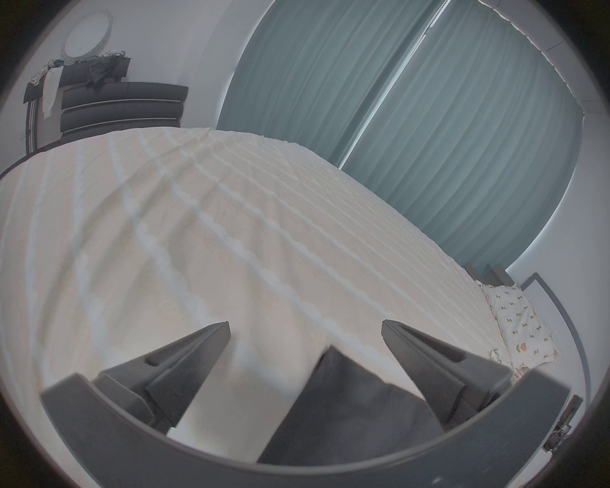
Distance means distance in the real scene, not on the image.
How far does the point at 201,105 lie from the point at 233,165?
1847 millimetres

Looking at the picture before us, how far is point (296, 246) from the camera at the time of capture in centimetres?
23.3

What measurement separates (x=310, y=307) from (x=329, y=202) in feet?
1.052

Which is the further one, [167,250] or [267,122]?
[267,122]

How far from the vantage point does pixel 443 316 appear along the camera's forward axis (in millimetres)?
289

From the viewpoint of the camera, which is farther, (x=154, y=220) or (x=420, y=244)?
(x=420, y=244)

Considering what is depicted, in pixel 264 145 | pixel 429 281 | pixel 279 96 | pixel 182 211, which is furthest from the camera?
pixel 279 96

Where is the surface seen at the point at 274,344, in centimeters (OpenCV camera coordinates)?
(-2.6, 8.5, 12.6)

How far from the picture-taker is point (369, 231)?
16.21 inches

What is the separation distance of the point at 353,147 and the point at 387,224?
904mm

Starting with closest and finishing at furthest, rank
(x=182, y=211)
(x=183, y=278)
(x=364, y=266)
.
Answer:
1. (x=183, y=278)
2. (x=182, y=211)
3. (x=364, y=266)

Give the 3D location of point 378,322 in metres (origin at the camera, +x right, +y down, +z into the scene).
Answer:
(0.099, 0.105, 0.196)

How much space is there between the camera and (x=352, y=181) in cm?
86.1

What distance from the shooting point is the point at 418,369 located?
48 millimetres

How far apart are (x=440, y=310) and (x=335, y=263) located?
0.309 m

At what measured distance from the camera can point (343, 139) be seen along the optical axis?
3.774 feet

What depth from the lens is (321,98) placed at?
1.064m

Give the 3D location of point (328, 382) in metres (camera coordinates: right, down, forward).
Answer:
(0.019, 0.106, 0.103)

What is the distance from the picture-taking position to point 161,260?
12.4cm

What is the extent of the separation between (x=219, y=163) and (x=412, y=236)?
0.748m

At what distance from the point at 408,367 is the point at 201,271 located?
169 millimetres

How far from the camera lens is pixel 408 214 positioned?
1182mm

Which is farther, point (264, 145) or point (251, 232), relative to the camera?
point (264, 145)
